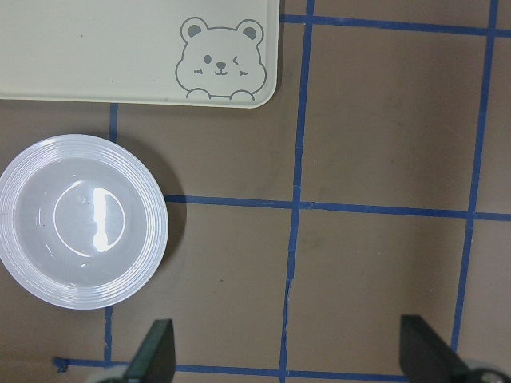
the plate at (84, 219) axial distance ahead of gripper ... 0.328 m.
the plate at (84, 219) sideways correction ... Left: 0.241 m.
